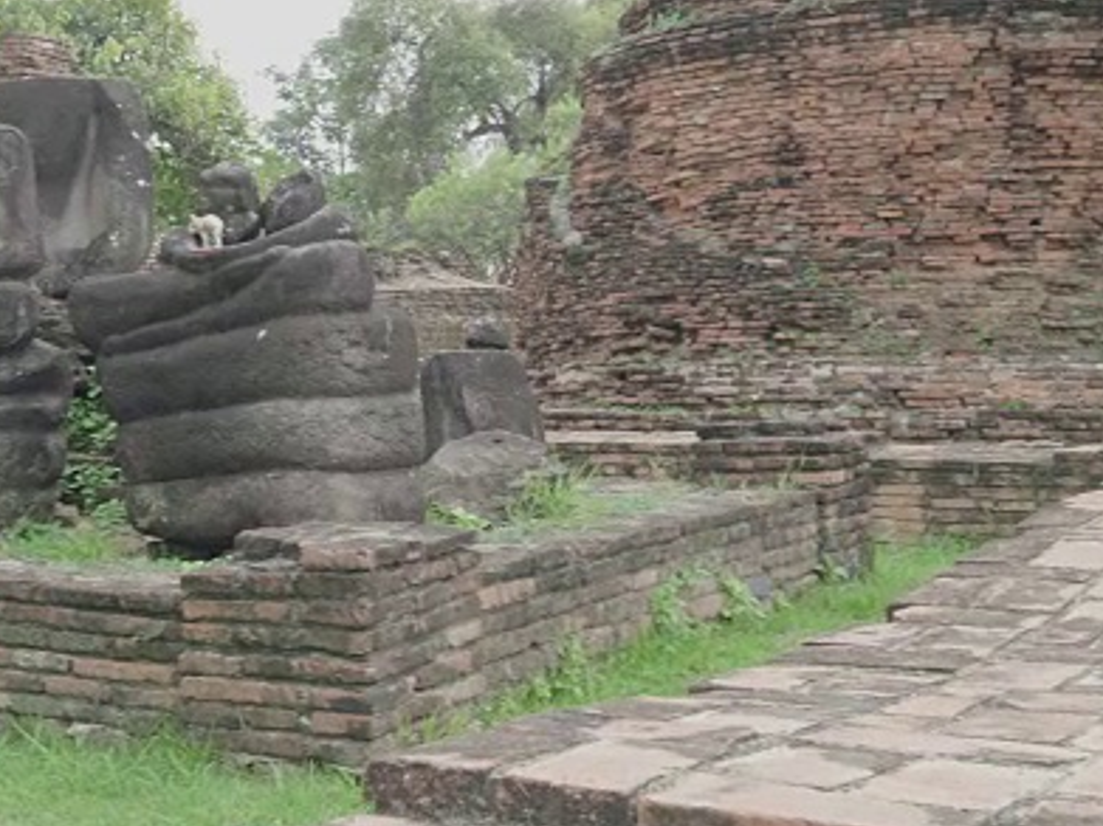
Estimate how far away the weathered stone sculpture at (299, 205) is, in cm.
565.2
